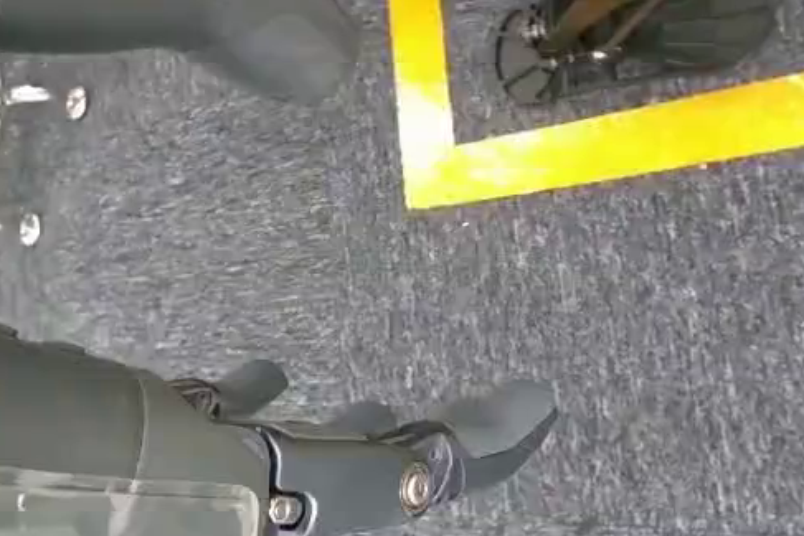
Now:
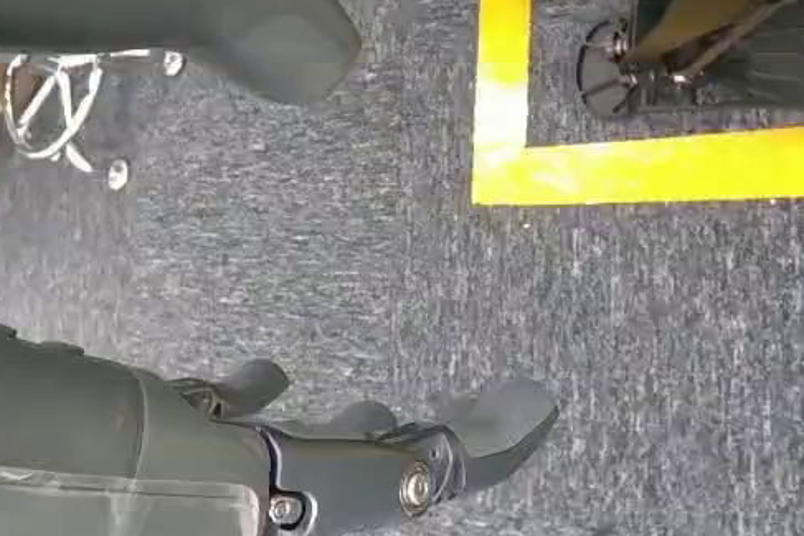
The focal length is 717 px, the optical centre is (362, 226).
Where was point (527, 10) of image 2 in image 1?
[437, 9]
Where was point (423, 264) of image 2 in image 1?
[365, 278]
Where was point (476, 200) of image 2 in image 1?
[411, 205]
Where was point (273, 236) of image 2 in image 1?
[205, 271]
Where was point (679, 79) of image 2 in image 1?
[599, 56]
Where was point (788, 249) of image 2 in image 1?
[725, 212]
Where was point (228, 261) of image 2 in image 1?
[160, 303]
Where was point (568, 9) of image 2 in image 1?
[478, 2]
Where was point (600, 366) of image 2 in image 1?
[559, 356]
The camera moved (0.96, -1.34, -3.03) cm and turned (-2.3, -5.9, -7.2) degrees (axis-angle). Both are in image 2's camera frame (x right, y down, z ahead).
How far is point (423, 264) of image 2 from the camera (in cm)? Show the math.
In image 1: (365, 278)
Lens distortion: small
With the camera's turn undone = (365, 278) rotated by (2.3, 5.9, 7.2) degrees = (434, 254)
Shift in x = 434 − 423 = 11 px
Pixels from centre = 434 − 362 = 72 px
Depth = (focal length × move right − pixels from centre × move ahead) / shift = (717 × 0.96 − 72 × (-3.03)) / 11 = (688.32 − (-218.16)) / 11 = 906.48 / 11 = 82.4 cm
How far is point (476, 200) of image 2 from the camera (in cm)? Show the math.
In image 1: (411, 205)
Lens distortion: small
With the camera's turn undone = (411, 205) rotated by (2.3, 5.9, 7.2) degrees = (490, 187)
Shift in x = 490 − 476 = 14 px
Pixels from centre = 490 − 362 = 128 px
Depth = (focal length × move right − pixels from centre × move ahead) / shift = (717 × 0.96 − 128 × (-3.03)) / 14 = (688.32 − (-387.84)) / 14 = 1076.16 / 14 = 76.9 cm
